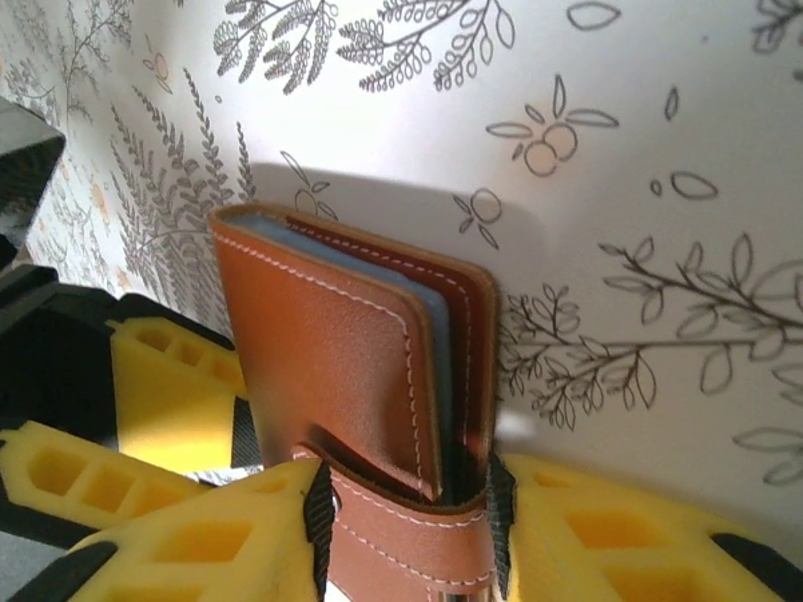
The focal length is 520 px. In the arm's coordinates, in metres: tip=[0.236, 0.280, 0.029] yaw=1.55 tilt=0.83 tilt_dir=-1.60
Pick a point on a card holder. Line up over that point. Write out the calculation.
Card holder: pixel (338, 341)
Where the gripper would land: (419, 473)
Gap right in the picture ~ -0.018 m
Gap up in the picture ~ 0.022 m
Picture right, in the arm's axes = (cos(yaw), sin(yaw)) = (cos(1.55), sin(1.55)) = (0.021, 1.000)
Picture up, in the arm's axes = (-sin(yaw), cos(yaw)) = (-1.000, 0.021)
Move = gap right * picture right + gap up * picture up = -0.018 * (0.021, 1.000) + 0.022 * (-1.000, 0.021) = (-0.022, -0.018) m
Goal = tip + move = (0.236, 0.280) + (-0.022, -0.018) = (0.214, 0.262) m
Length of the move = sqrt((-0.022)**2 + (-0.018)**2) = 0.028 m
Already lined up (within 0.02 m)? 0.028 >= 0.02, so no
